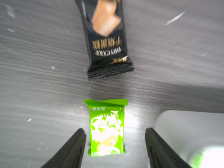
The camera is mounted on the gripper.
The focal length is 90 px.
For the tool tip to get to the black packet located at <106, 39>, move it 7 mm left, 80 mm up and 47 mm forward.
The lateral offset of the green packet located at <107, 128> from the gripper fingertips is 7 mm left.
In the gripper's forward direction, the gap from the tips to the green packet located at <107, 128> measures 19 mm.
